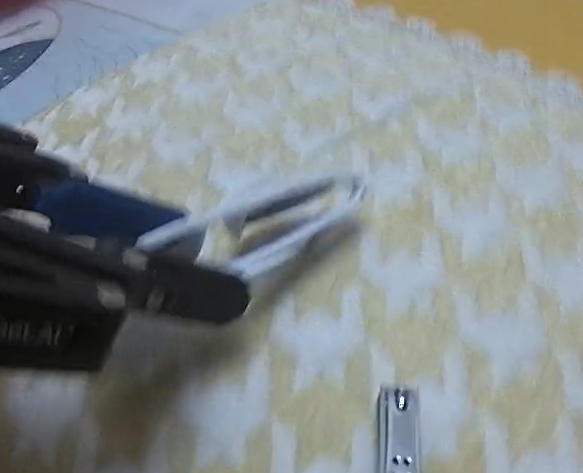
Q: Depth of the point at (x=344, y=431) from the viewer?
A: 0.187 metres
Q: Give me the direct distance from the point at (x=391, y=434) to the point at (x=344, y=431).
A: 0.018 metres
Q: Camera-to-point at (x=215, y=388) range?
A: 0.203 metres
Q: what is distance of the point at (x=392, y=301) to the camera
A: 0.224 metres
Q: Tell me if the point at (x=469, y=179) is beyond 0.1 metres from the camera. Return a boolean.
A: true
